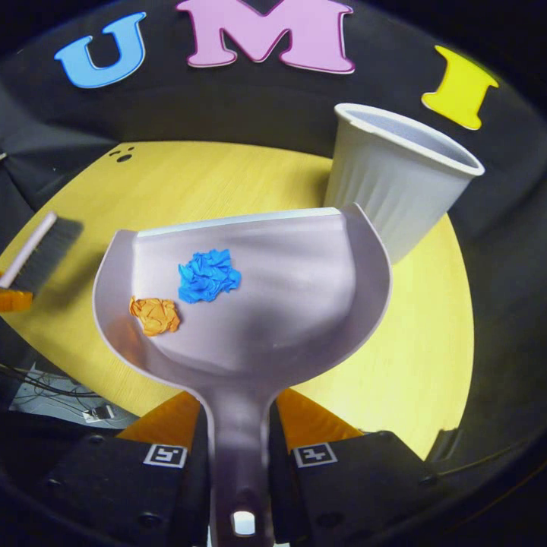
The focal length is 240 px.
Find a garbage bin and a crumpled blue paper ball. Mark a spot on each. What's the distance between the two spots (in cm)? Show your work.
Garbage bin: at (395, 178), depth ≈ 18.8 cm
Crumpled blue paper ball: at (209, 274), depth ≈ 17.9 cm
Offset in the image plane ≈ 21.2 cm
Depth offset = 18.8 − 17.9 = 0.9 cm
Total distance = √(offset in the image plane² + depth offset²) = √(21.2² + 0.9²) = 21.2 cm
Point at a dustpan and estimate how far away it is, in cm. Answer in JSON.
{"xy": [282, 303], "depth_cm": 16.8}
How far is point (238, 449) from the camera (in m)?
0.083
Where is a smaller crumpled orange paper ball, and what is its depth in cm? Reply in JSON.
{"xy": [156, 314], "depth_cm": 17.4}
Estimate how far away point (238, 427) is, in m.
0.095
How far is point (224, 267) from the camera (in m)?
0.182
